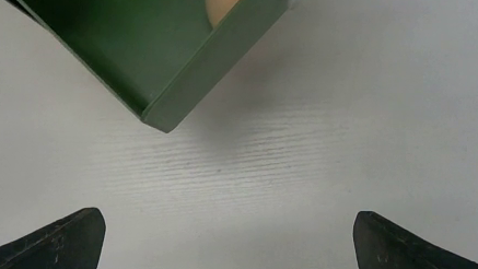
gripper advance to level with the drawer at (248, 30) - 8.3cm
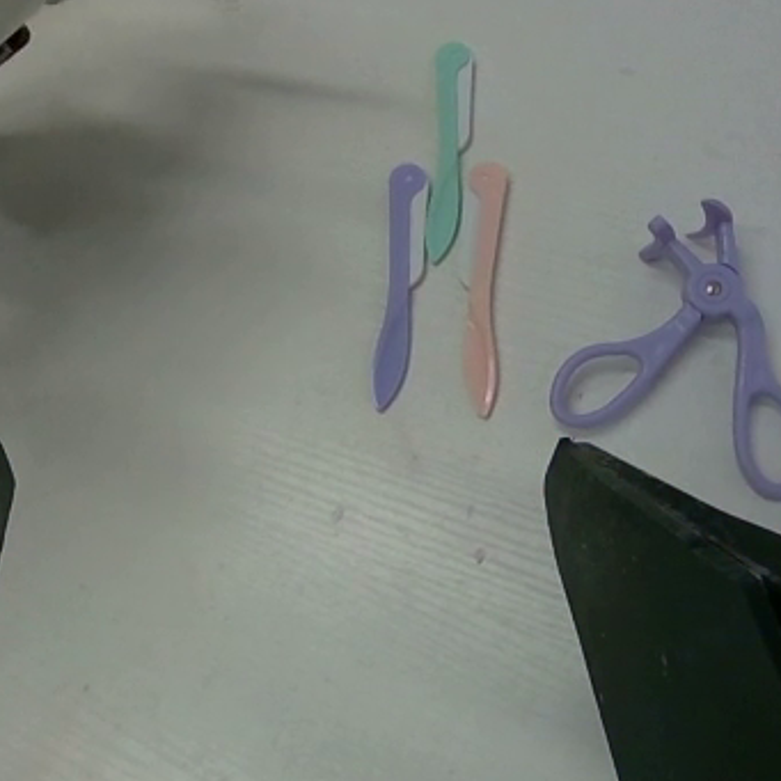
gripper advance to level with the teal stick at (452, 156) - 21.6cm
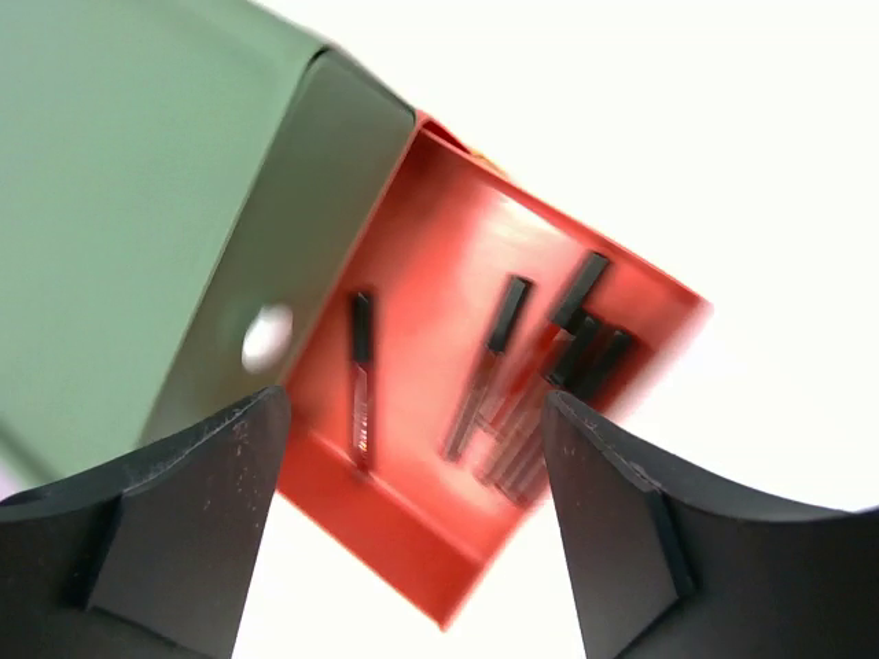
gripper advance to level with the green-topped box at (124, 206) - 5.7cm
